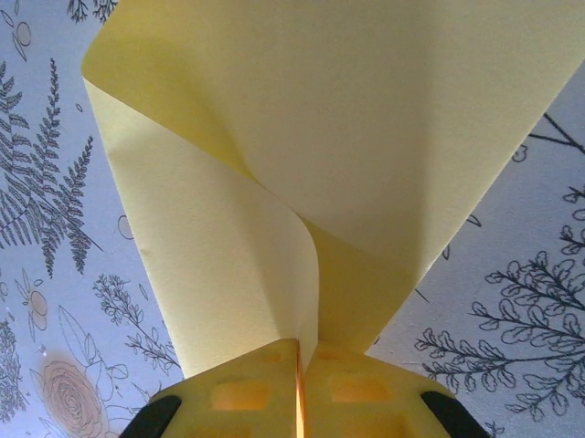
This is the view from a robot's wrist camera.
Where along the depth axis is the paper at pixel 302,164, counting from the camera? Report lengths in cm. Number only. 8.3
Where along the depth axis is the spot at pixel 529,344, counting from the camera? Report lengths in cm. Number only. 7.1
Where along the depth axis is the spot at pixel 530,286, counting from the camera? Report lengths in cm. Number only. 6.9
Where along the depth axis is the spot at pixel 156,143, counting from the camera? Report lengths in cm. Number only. 10.0
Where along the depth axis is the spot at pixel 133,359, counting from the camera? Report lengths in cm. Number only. 12.4
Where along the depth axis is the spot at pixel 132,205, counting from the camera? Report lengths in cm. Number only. 10.8
